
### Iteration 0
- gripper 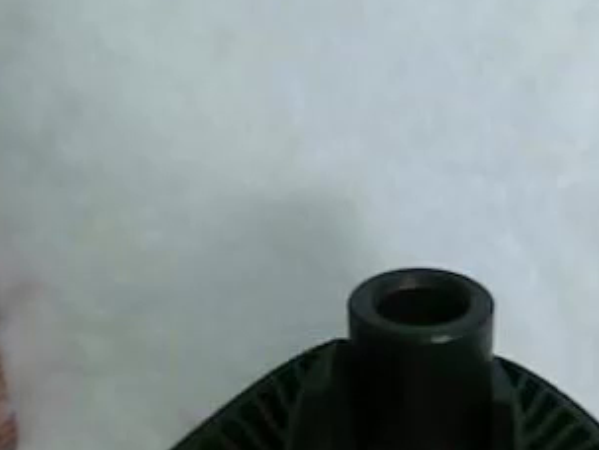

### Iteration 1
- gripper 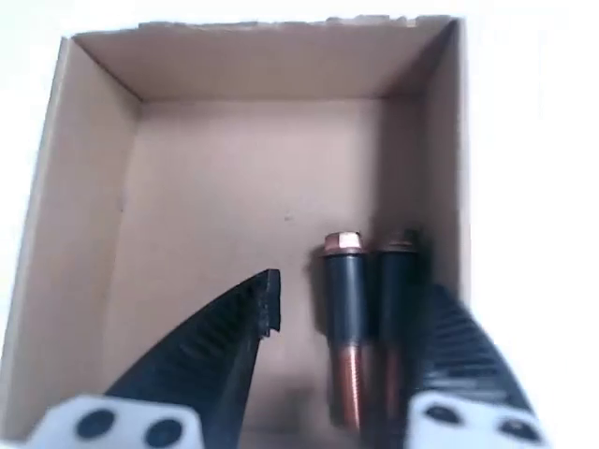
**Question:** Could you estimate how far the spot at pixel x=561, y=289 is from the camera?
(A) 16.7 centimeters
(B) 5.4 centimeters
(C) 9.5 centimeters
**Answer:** A

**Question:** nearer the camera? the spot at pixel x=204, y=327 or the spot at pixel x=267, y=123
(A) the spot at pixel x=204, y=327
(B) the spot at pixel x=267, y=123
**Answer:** A

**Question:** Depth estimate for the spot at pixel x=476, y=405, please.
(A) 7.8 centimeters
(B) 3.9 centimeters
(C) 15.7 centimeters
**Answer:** A

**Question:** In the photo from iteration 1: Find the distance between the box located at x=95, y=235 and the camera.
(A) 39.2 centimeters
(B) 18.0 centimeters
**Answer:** B

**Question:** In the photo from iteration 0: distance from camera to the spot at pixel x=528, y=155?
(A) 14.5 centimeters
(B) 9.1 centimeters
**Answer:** A

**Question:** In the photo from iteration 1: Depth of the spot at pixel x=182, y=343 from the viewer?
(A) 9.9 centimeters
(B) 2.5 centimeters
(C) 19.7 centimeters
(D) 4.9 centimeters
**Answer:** A

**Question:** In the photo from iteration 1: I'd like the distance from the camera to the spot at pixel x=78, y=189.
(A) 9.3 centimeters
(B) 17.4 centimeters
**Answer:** B

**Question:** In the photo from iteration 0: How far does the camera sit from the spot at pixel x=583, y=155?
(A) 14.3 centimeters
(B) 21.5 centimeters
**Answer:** A

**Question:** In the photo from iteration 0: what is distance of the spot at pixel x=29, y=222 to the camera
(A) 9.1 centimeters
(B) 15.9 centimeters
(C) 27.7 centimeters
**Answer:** B

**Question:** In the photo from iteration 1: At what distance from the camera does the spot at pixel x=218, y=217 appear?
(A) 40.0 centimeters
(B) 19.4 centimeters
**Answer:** B

